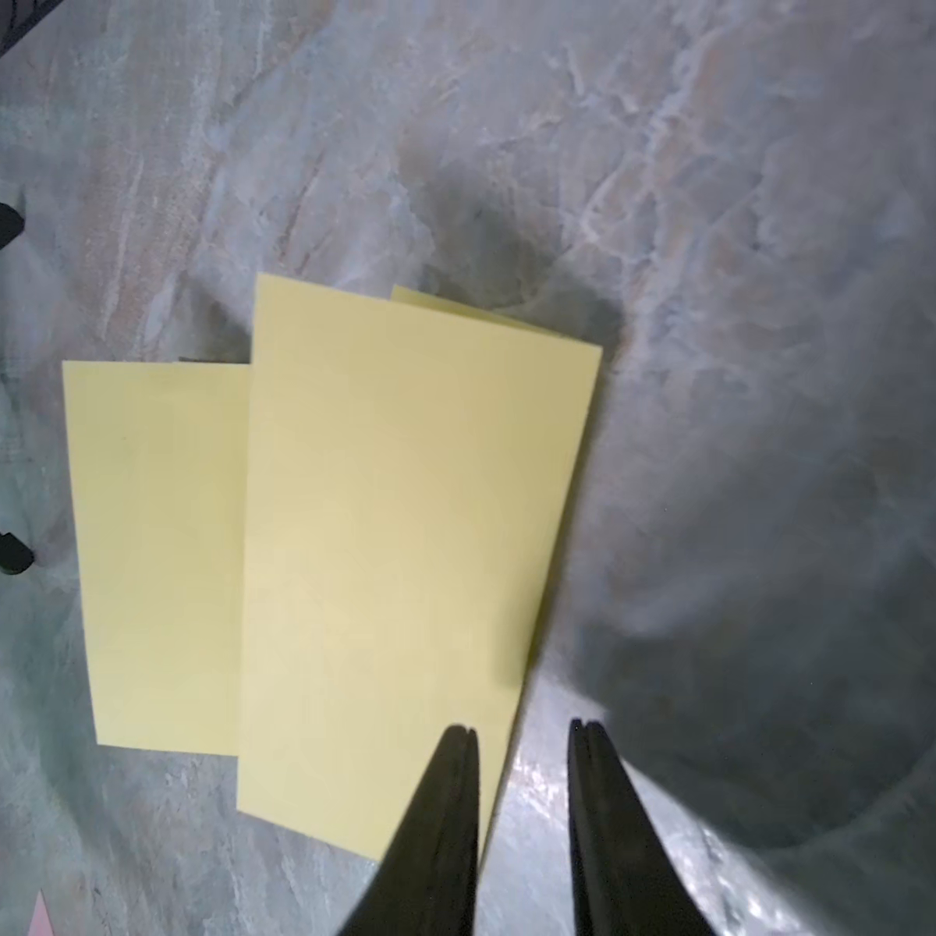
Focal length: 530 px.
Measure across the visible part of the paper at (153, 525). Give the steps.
Physical span ≈ 11.8 cm
Edge pixels: (149, 749), (156, 364)
Apparent span = √((156 - 149)² + (749 - 364)²) = 385 px
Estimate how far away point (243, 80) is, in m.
0.15
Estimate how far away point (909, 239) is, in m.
0.07
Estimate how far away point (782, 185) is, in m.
0.08
